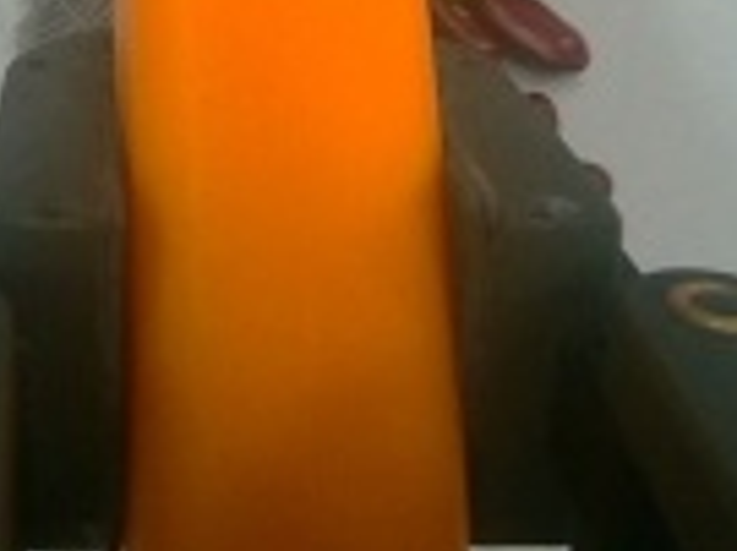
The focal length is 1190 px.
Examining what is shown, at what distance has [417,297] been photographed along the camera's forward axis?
0.270 feet

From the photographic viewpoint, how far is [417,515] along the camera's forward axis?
81mm

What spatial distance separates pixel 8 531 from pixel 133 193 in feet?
0.101

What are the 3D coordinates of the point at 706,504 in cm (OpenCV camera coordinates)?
(1.7, 1.1, 6.6)

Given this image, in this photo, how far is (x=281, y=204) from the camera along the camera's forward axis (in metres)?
0.081

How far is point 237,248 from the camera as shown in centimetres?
8.0

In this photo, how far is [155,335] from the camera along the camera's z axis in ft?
0.261

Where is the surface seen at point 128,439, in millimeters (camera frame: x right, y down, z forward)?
(-16, 11, 81)

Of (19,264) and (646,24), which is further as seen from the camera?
(646,24)

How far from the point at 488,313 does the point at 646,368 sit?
0.011m

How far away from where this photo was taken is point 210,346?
3.12 inches

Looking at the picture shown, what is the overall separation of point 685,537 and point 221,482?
1.10 inches

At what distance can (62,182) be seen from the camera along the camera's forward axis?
8.0cm

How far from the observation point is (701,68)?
0.152 meters

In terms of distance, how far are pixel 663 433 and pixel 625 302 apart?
11 mm

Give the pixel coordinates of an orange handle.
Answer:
(259, 40)
